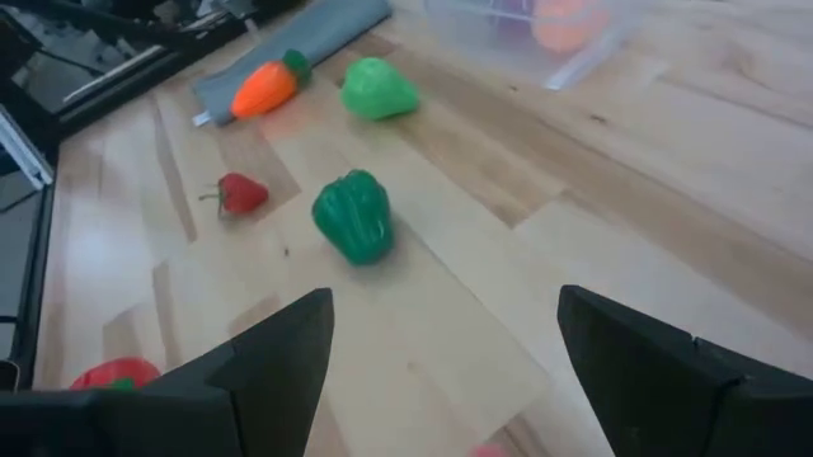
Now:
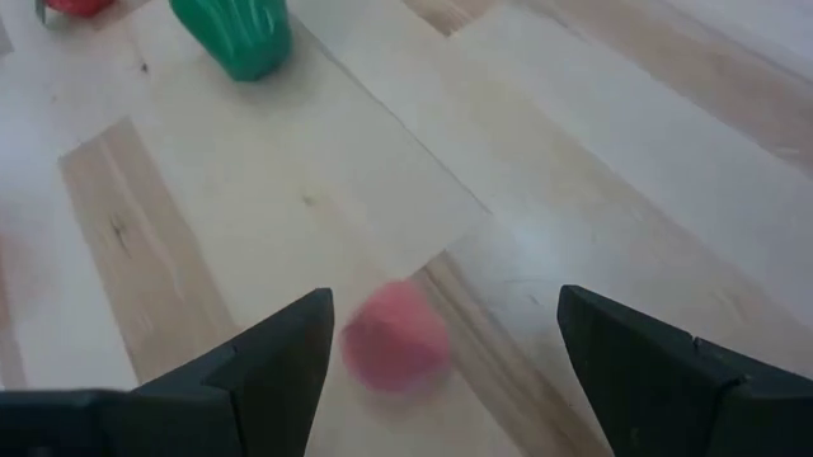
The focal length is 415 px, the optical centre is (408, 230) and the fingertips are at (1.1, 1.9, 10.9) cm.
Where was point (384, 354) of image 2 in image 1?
out of view
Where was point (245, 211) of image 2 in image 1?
[363, 374]
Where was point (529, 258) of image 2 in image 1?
[587, 417]
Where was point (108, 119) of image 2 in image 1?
[263, 292]
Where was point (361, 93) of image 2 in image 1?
[448, 276]
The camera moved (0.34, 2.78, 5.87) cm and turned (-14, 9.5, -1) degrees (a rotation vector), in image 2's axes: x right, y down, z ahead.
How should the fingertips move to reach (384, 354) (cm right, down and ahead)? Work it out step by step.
In image 1: out of view, so can't triangulate
Estimated depth ≈ 11.6 cm
Right of the camera = (x - centre x) * depth / focal length = (384 - 408) * 11.6 / 415 = -0.7 cm
Down from the camera = (y - centre y) * depth / focal length = (354 - 230) * 11.6 / 415 = 3.5 cm
Offset = (right, down, depth) - fingertips = (-0.7, 3.5, 11.6) - (1.1, 1.9, 10.9) = (-1.8, 1.6, 0.7) cm
Would the fingertips close on that exact spot? maybe
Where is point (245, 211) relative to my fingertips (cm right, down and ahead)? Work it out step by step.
In image 1: (363, 374)
Lens distortion: small
With the camera's turn undone = (363, 374) rotated by (14, -9.5, 1) degrees = (294, 268)
Shift in y = 268 - 211 = 57 px
Pixels from centre = 268 - 230 = 38 px
Depth = (focal length * move down - pixels from centre * move ahead) / shift = (415 * 2.78 - 38 * 5.87) / 57 = (1153.7 - 223.06) / 57 = 930.64 / 57 = 16.3 cm
Right of the camera = (x - centre x) * depth / focal length = (245 - 408) * 16.3 / 415 = -6.4 cm
Down from the camera = (y - centre y) * depth / focal length = (211 - 230) * 16.3 / 415 = -0.7 cm
Offset = (right, down, depth) - fingertips = (-6.4, -0.7, 16.3) - (1.1, 1.9, 10.9) = (-7.5, -2.6, 5.4) cm
Would the fingertips close on that exact spot? no
